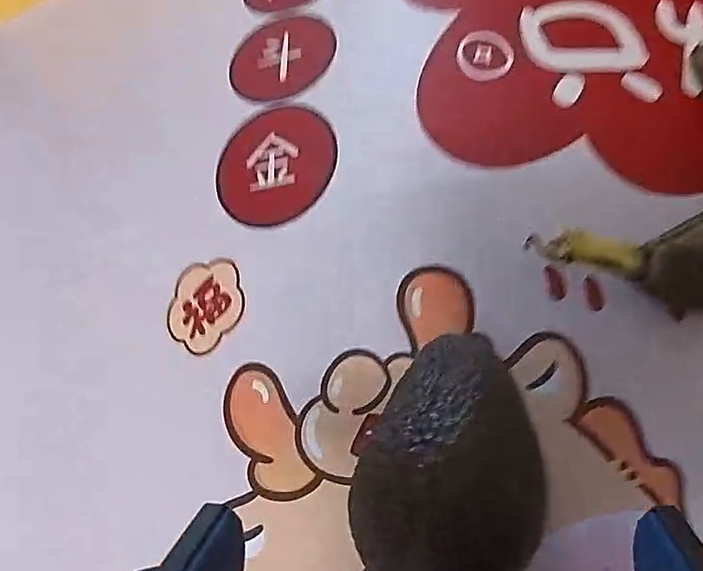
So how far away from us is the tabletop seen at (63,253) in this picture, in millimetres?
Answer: 259 mm
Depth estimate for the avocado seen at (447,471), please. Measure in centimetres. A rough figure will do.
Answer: 14 cm
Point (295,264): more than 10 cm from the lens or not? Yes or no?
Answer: yes
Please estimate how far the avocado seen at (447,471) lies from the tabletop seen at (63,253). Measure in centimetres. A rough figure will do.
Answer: 22 cm
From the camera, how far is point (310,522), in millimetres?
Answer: 186 mm
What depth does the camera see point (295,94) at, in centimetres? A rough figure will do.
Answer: 26 cm
